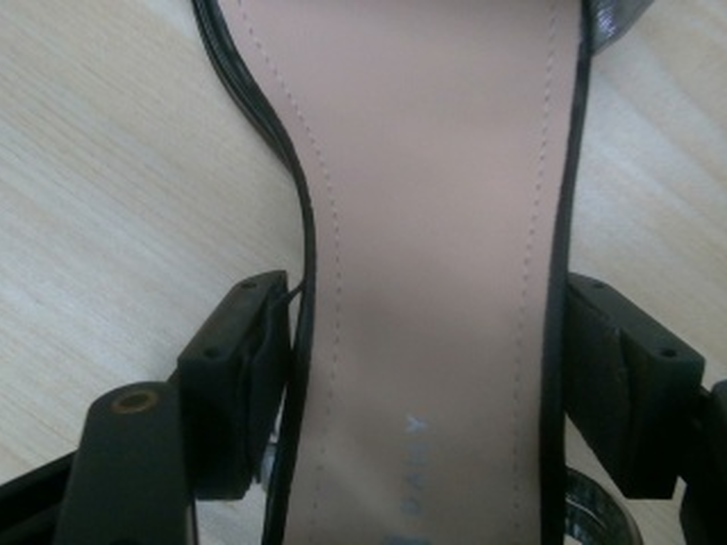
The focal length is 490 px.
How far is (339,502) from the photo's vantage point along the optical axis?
3.20 inches

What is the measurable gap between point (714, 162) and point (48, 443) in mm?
190

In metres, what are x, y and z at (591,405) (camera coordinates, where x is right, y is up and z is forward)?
(0.038, -0.022, 0.080)

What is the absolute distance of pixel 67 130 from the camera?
125mm

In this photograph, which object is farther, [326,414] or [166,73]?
[166,73]

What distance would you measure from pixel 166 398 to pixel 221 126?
7.9cm

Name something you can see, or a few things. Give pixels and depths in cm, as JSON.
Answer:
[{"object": "high-heeled sandal", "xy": [425, 228], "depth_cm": 8.3}]

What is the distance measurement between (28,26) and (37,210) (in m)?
0.045

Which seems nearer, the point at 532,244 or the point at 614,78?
the point at 532,244

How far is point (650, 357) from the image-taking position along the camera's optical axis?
6.8 centimetres

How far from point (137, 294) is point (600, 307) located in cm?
11.1

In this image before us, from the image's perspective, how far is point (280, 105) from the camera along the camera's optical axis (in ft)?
0.293

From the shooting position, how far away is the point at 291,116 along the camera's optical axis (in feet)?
0.291

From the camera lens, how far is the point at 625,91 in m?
0.117

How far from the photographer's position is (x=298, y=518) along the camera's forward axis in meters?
0.082

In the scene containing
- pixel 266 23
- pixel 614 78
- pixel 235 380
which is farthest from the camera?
pixel 614 78

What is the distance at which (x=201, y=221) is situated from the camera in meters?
0.127

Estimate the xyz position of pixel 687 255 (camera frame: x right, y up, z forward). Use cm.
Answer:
(8.1, 0.4, 12.1)
